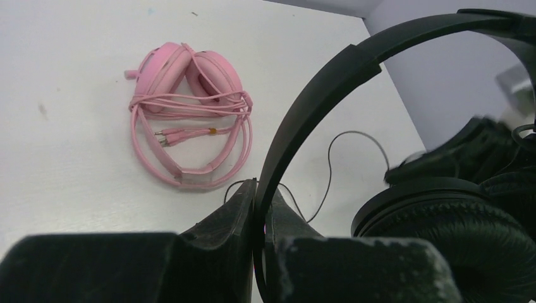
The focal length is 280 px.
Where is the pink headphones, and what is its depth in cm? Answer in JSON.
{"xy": [172, 62], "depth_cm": 36.3}
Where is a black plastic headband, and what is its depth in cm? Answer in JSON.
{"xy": [352, 67], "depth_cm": 8.0}
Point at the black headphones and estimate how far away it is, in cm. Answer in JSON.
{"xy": [473, 218], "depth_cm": 9.9}
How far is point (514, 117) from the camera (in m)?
0.27
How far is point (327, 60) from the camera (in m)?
0.70
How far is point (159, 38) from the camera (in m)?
0.49
